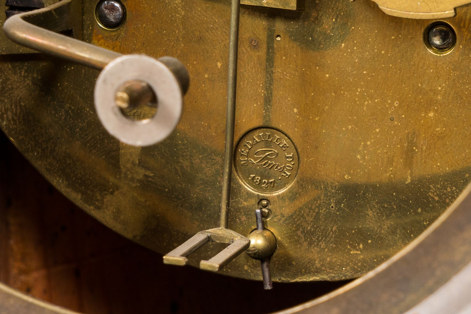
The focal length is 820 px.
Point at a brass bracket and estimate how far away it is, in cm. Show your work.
Pixel: (205, 238)
Edges: (163, 258), (249, 241)
Size in pixels = sqrt((249 - 163)^2 + (258 - 241)^2) = 88 px
Physical size ≈ 1.0 cm
Distance = focal length * physical size / size in pixels = 820 * 1.0 / 88 = 9.3 cm
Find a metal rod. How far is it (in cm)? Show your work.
Pixel: (266, 260)
Edges: (258, 209), (268, 289)
Size in pixels = sqrt((268 - 258)^2 + (289 - 209)^2) = 81 px
Physical size ≈ 1.1 cm
Distance = focal length * physical size / size in pixels = 820 * 1.1 / 81 = 11.1 cm
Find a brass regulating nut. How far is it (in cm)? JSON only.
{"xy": [261, 244], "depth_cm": 10.7}
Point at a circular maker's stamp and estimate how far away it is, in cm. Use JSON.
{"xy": [266, 160], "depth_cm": 10.9}
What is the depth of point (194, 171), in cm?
11.2
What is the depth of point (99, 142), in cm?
11.3
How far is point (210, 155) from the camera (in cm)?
11.0
